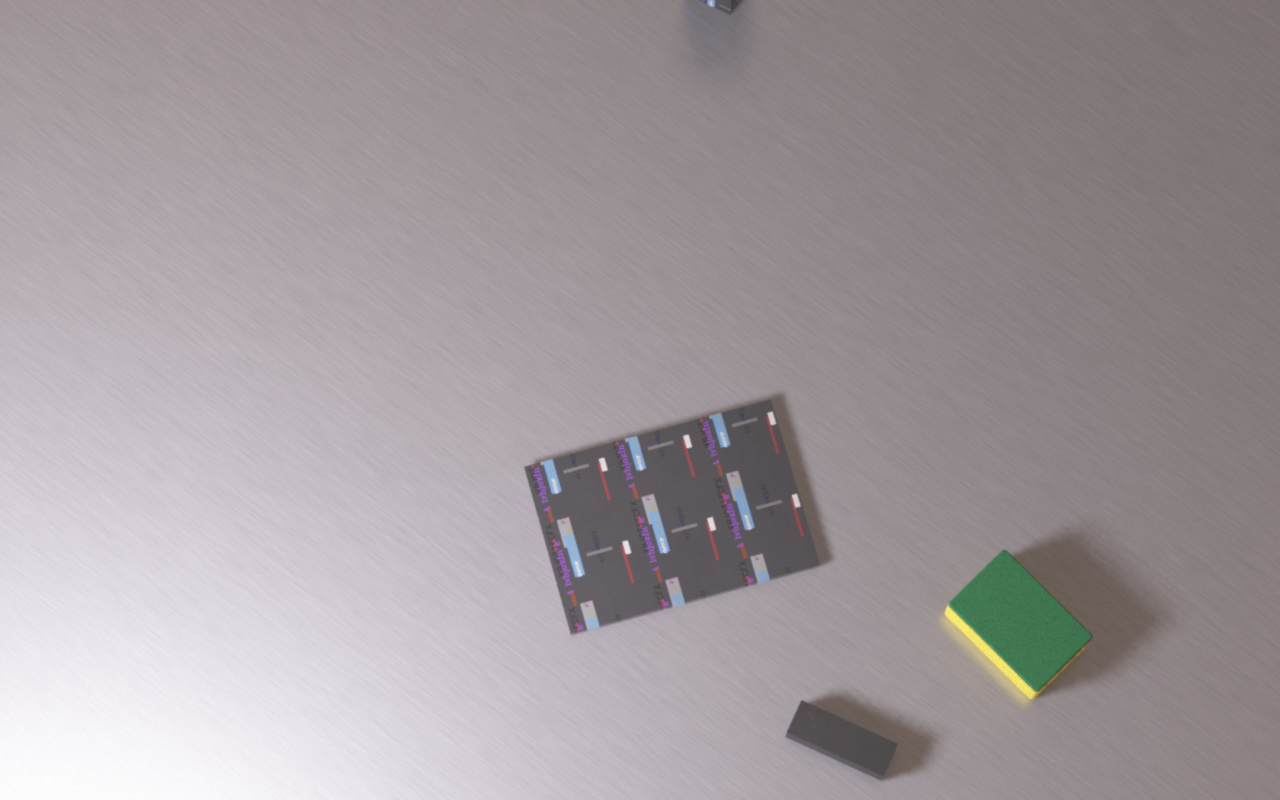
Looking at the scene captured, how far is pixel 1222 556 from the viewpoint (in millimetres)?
2728

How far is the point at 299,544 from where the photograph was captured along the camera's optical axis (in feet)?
8.974

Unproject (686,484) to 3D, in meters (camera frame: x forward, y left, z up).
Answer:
(2.735, -0.036, -0.065)

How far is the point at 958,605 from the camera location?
8.791 ft

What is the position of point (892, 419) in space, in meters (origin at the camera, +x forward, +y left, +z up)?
(2.756, -0.195, -0.015)

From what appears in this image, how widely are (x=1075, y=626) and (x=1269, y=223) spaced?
1.208ft

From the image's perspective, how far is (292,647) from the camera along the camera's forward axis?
2.716m

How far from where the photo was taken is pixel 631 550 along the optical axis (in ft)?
8.934

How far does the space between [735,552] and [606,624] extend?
113 mm

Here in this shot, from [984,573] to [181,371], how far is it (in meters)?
0.639

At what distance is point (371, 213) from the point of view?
2.798m

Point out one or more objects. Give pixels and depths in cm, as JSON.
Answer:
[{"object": "block", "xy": [841, 740], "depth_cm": 267.1}, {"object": "book", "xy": [671, 517], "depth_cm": 272.9}]

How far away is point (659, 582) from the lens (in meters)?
2.717

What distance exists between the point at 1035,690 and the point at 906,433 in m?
0.229

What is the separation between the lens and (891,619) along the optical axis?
2718 mm
